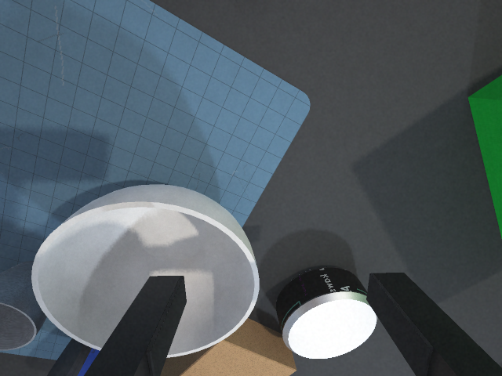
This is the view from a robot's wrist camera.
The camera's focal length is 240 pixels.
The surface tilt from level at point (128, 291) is 56 deg.
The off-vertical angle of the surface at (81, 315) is 5 deg.
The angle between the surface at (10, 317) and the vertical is 11 deg.
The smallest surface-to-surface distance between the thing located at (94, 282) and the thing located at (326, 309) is 54 mm.
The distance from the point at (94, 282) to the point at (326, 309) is 169 mm.
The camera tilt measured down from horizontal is 64 deg.
